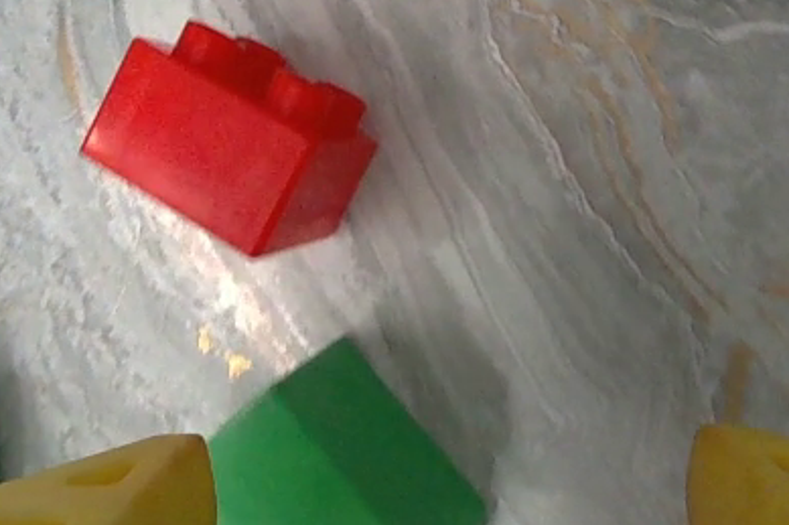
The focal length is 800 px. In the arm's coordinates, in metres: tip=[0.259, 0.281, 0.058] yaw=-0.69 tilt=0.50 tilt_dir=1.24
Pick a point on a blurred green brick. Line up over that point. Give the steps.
Blurred green brick: pixel (337, 523)
Where the gripper would land: (497, 384)
Gap right in the image ≈ -0.018 m
Gap up in the image ≈ -0.012 m
Image right, in the arm's axes = (cos(yaw), sin(yaw)) = (cos(-0.69), sin(-0.69)) = (0.771, -0.637)
Image up, in the arm's axes = (-sin(yaw), cos(yaw)) = (0.637, 0.771)
Move = gap right × image right + gap up × image up = -0.018 × (0.771, -0.637) + (-0.012) × (0.637, 0.771) = (-0.022, 0.002) m
Target = tip + move = (0.259, 0.281) + (-0.022, 0.002) = (0.237, 0.283) m
Distance to move = √((-0.022)² + 0.002²) = 0.022 m
Already lined up (within 0.02 m)? 0.022 ≥ 0.02, so no
